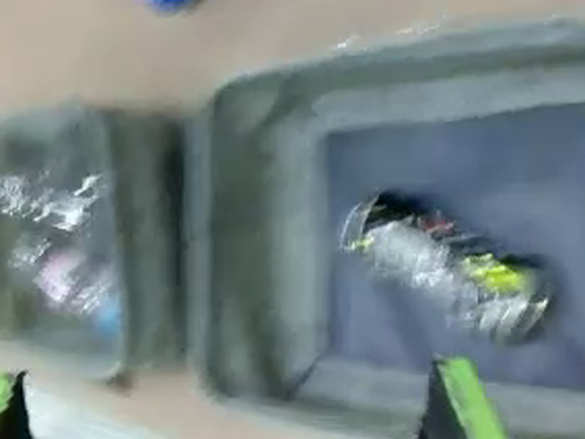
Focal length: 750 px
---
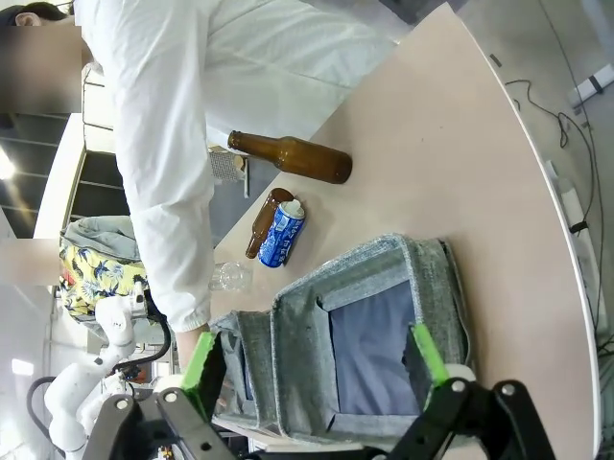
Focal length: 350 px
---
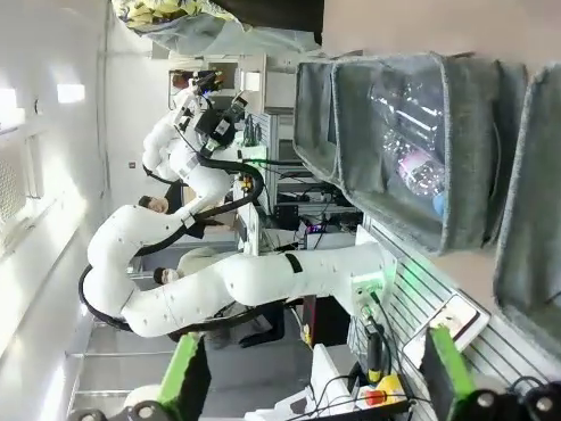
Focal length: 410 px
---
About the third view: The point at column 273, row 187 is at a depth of two hundred thirty-four centimetres.
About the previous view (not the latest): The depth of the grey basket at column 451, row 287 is thirty-one centimetres.
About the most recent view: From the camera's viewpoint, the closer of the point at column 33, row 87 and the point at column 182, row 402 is the point at column 182, row 402.
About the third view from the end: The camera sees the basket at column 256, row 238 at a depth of fifty-two centimetres.
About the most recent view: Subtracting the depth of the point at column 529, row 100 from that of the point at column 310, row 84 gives sixty-six centimetres.
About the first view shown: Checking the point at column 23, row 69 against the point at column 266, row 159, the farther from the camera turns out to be the point at column 23, row 69.
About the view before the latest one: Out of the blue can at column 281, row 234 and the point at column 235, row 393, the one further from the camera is the point at column 235, row 393.
